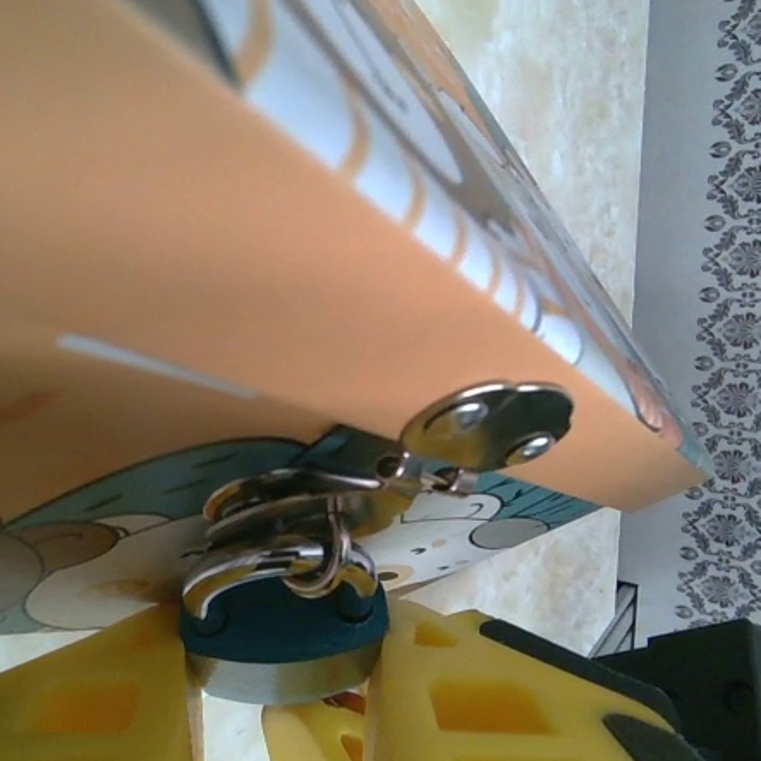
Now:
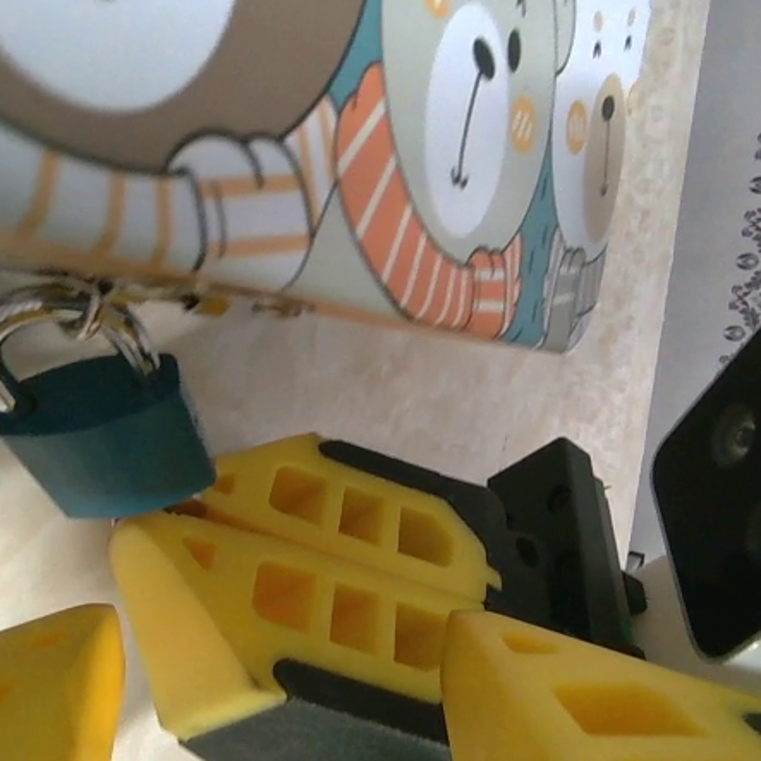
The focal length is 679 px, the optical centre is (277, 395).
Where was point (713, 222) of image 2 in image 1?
[674, 259]
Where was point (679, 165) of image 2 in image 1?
[630, 207]
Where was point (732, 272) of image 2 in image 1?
[695, 305]
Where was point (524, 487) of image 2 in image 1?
moved
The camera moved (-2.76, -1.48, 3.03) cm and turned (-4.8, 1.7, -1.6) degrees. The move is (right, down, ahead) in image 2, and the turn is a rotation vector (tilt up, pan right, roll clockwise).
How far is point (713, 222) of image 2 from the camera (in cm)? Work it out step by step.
Match in image 1: (674, 259)
Lens distortion: small
Without the rotation = (674, 259) rotated by (4.8, -1.7, 1.6) degrees = (659, 213)
Disparity in x = 659 - 713 = -54 px
Pixels from centre = 659 - 277 = 382 px
Depth = (focal length · move right - pixels from centre · move ahead) / disparity = (679 · (-2.76) - 382 · 3.03) / (-54) = (-1874.04 - 1157.46) / (-54) = -3031.5 / (-54) = 56.1 cm
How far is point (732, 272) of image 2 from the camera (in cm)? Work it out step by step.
Match in image 1: (695, 305)
Lens distortion: small
Without the rotation = (695, 305) rotated by (4.8, -1.7, 1.6) degrees = (676, 260)
Disparity in x = 676 - 732 = -56 px
Pixels from centre = 676 - 277 = 399 px
Depth = (focal length · move right - pixels from centre · move ahead) / disparity = (679 · (-2.76) - 399 · 3.03) / (-56) = (-1874.04 - 1208.97) / (-56) = -3083.01 / (-56) = 55.1 cm
